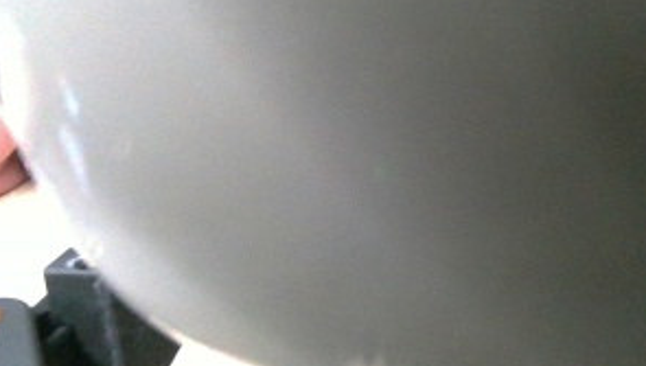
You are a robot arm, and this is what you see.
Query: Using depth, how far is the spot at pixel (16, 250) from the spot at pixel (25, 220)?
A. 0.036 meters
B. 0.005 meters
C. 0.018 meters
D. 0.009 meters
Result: A.
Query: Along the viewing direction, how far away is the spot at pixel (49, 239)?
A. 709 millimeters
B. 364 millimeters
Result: B.
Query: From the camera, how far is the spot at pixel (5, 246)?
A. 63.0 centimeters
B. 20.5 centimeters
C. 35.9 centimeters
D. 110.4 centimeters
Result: C.
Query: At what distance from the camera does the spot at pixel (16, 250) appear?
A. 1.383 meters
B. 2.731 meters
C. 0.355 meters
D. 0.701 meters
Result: C.
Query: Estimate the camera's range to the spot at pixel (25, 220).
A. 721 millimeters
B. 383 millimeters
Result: B.
